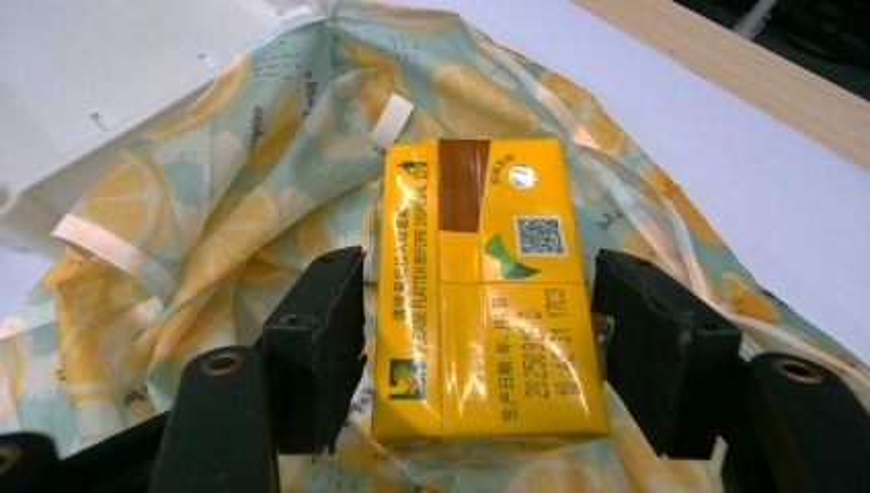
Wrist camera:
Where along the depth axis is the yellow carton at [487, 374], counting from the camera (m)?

Around 0.086 m.

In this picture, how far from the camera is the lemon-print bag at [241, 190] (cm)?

Around 15.4 cm.

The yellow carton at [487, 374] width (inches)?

Around 1.7 in.

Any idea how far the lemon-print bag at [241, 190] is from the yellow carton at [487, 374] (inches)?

Around 4.4 in.

